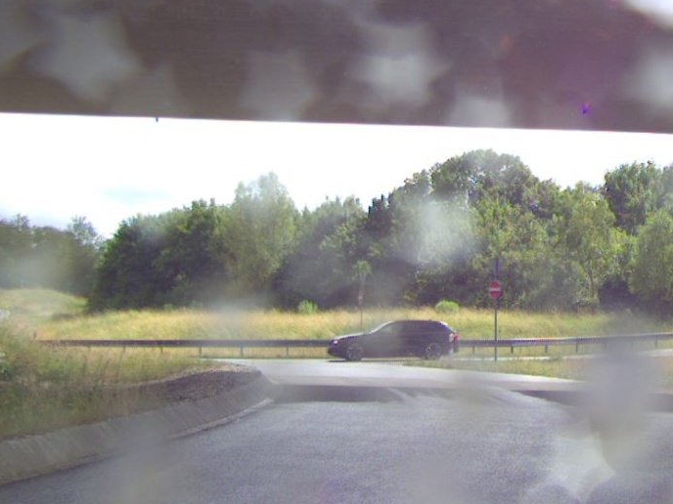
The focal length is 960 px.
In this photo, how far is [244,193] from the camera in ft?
269

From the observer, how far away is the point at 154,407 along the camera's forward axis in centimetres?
1105

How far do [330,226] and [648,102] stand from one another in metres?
59.2

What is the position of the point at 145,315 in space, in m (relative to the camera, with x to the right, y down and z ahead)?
(-11.28, 3.77, 60.28)

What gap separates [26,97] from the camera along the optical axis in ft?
68.0

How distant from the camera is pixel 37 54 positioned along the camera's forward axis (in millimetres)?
16760

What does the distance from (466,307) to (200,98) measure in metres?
34.8

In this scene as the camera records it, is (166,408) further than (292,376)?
No

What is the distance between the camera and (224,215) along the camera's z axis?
268 ft

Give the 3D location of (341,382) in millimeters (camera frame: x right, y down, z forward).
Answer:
(133, 2276, 17445)

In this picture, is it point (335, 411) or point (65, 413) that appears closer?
point (65, 413)

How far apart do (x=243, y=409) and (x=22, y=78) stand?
9.13 metres

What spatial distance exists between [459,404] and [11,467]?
725cm

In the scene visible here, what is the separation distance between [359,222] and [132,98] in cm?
5968

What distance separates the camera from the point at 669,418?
12.3 meters

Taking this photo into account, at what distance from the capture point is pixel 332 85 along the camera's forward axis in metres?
18.5

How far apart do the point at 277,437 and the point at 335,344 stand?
30567 millimetres

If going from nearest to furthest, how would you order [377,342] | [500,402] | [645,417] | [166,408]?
[166,408], [645,417], [500,402], [377,342]

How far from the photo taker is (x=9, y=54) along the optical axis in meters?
16.8

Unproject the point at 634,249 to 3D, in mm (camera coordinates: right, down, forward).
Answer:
(18631, -179, 58251)

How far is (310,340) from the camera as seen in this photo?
139ft

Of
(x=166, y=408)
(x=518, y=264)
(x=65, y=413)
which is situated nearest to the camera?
(x=65, y=413)

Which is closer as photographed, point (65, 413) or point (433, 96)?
point (65, 413)
